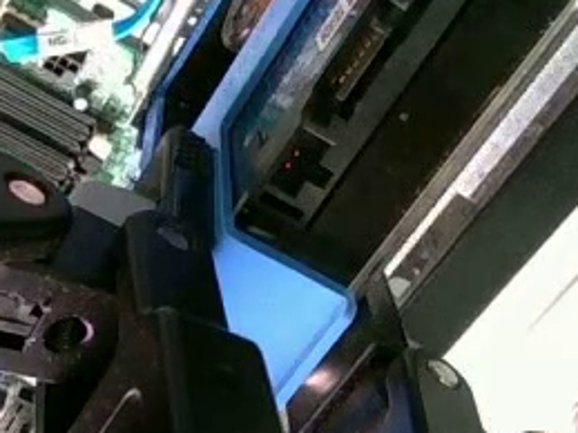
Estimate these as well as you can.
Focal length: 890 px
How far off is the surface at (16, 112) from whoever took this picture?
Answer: 35.5 cm
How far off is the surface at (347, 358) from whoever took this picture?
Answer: 13.8 cm
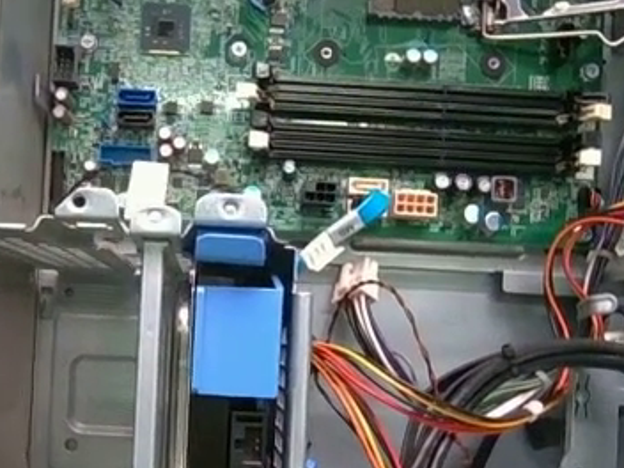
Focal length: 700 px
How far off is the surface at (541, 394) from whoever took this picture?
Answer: 28.1 cm
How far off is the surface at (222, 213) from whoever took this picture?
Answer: 16.6 cm
